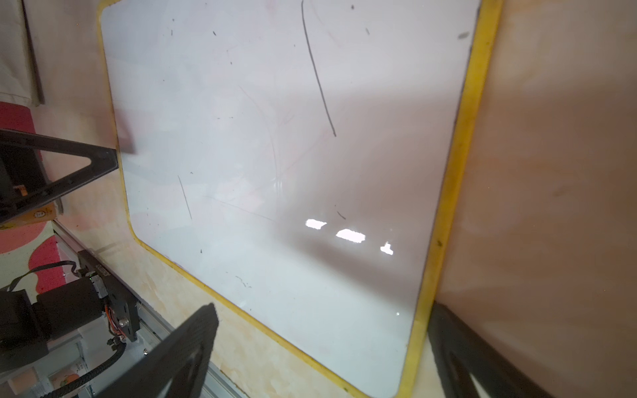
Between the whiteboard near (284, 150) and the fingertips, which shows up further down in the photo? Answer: The fingertips are further down in the photo.
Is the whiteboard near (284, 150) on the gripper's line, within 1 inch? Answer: No
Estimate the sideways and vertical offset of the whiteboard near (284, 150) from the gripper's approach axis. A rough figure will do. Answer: It's 2 centimeters to the left and 6 centimeters up.
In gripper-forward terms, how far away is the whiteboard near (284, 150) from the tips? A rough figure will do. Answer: I'd say 5 centimeters.
